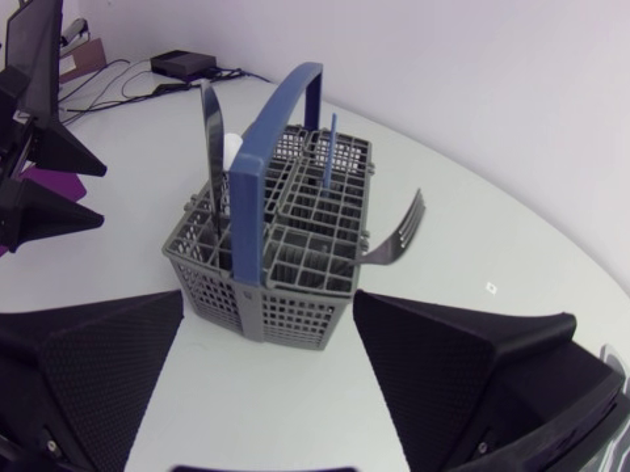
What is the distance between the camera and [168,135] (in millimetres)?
527

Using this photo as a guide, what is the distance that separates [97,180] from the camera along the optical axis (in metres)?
0.420

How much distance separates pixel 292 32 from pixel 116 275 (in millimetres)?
662

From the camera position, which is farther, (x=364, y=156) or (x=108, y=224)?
(x=108, y=224)

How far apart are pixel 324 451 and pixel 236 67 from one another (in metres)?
0.950

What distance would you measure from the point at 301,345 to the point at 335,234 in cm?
12.1

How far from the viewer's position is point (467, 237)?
1.383 feet

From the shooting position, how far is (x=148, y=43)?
0.981 metres

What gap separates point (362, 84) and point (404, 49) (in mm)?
137

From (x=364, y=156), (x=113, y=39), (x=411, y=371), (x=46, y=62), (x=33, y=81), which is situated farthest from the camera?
(x=113, y=39)

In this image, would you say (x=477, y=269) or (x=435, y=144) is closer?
(x=477, y=269)

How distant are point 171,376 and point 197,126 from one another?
49.2 cm

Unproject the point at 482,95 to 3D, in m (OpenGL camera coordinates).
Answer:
(0.327, 0.255, -0.455)

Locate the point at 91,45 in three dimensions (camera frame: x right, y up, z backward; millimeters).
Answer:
(-1403, 1246, -1222)

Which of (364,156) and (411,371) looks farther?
(364,156)

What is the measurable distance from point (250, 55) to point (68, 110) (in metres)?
0.557

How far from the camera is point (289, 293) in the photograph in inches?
7.90

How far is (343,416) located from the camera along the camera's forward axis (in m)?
0.248

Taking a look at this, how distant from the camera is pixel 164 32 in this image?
2.863 feet

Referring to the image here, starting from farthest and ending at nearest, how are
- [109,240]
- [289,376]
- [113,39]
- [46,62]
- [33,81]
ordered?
[113,39], [33,81], [46,62], [109,240], [289,376]

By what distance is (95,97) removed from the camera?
671mm

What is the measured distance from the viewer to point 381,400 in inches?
10.27

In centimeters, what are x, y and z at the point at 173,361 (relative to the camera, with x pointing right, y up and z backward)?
(-13.8, -13.0, -25.9)
